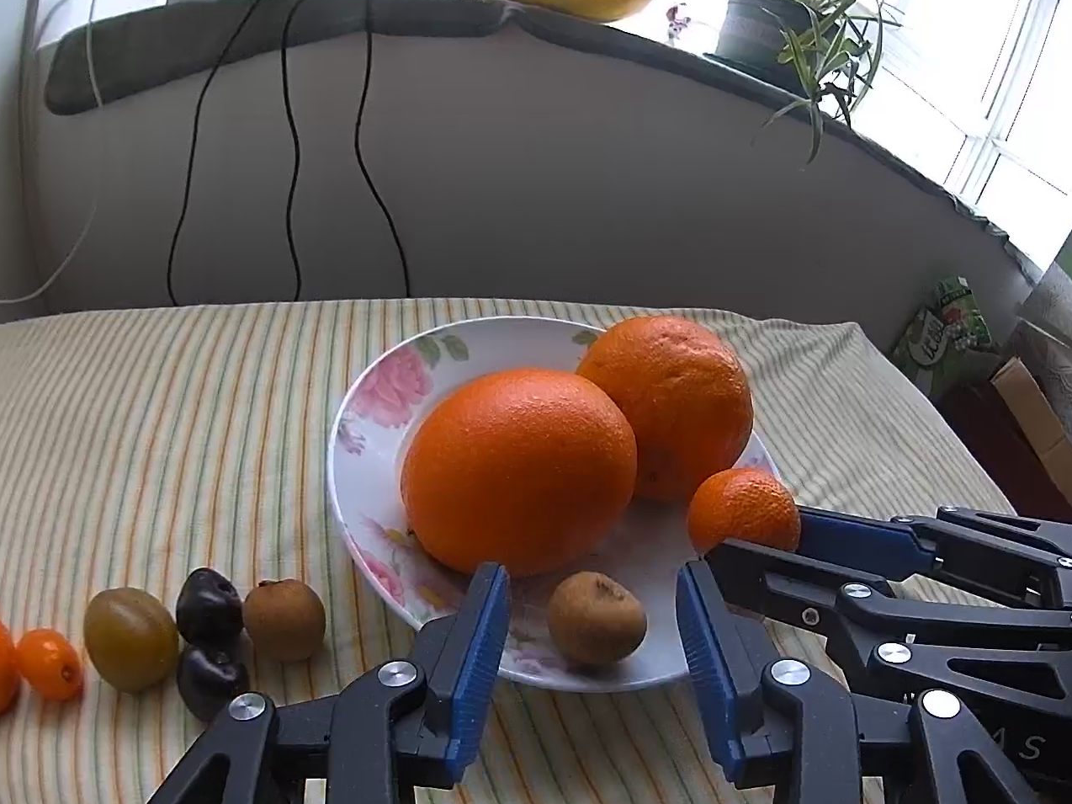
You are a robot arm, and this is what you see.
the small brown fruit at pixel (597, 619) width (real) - 1.0 inches
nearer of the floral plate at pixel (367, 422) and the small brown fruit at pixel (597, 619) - The small brown fruit
